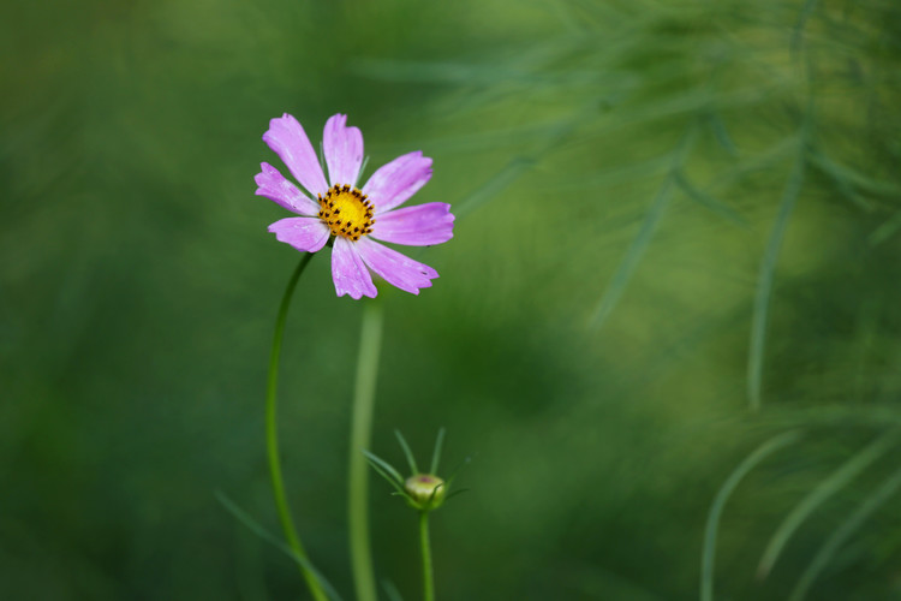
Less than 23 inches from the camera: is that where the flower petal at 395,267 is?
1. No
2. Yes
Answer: 2.
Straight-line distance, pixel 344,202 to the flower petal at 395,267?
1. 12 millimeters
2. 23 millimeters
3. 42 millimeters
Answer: 2.
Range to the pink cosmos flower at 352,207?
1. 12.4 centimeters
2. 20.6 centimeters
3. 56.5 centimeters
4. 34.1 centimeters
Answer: 4.
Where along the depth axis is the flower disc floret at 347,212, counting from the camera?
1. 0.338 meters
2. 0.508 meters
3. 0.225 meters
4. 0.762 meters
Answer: 1.
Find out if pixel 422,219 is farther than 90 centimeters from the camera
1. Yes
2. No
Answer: 2.
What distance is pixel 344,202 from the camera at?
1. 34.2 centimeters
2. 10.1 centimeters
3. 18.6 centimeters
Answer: 1.
